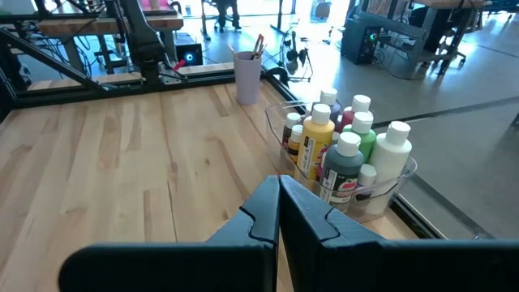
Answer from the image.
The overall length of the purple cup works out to 143 mm.
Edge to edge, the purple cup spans 66 mm.
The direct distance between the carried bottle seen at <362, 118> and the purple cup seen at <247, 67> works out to 391 mm.
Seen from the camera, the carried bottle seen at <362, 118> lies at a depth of 375 mm.
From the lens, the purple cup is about 684 mm away.
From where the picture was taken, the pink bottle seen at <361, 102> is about 421 mm away.
